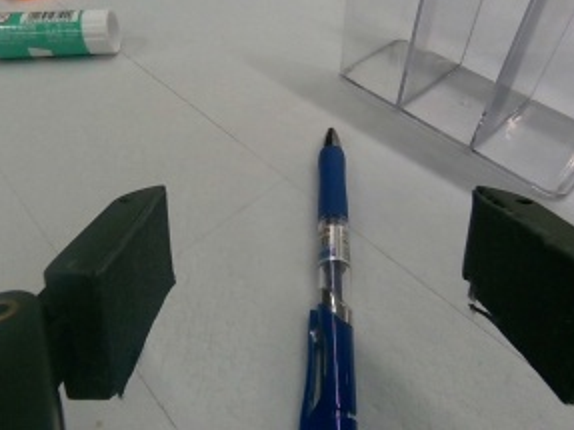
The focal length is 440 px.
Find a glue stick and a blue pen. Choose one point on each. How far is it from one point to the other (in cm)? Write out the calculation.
Glue stick: at (61, 33), depth ≈ 24.6 cm
Blue pen: at (331, 331), depth ≈ 14.1 cm
Offset across the image ≈ 19.5 cm
Depth offset = 24.6 - 14.1 = 10.5 cm
Distance = √(offset across the image² + depth offset²) = √(19.5² + 10.5²) = 22.1 cm
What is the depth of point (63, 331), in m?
0.065
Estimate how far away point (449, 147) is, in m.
0.205
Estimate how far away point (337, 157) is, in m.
0.190
